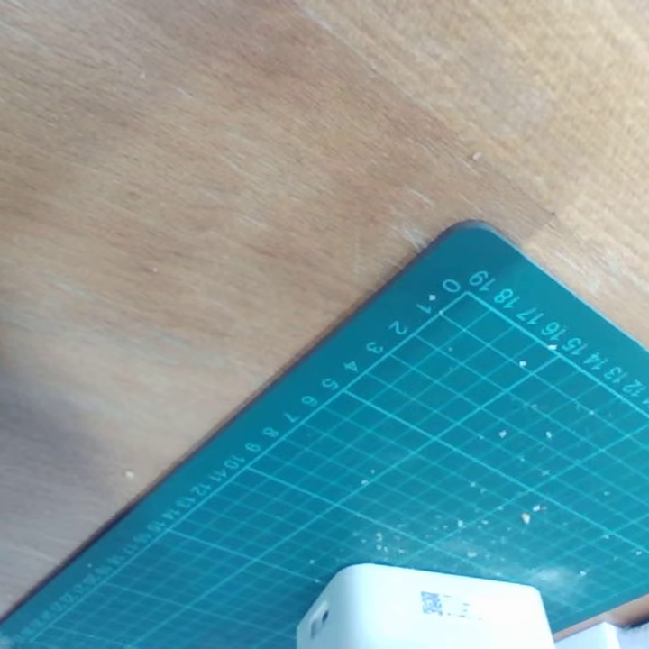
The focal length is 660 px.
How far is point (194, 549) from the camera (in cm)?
37.7
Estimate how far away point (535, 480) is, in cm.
34.0
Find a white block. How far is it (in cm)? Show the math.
Pixel: (388, 607)
Edge pixels: (312, 606), (542, 606)
Size in pixels = 542 - 312 = 230 px
True size ≈ 14.2 cm
Distance from the camera = focal length * true size / size in pixels = 660 * 14.2 / 230 = 40.7 cm
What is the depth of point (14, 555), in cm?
38.1
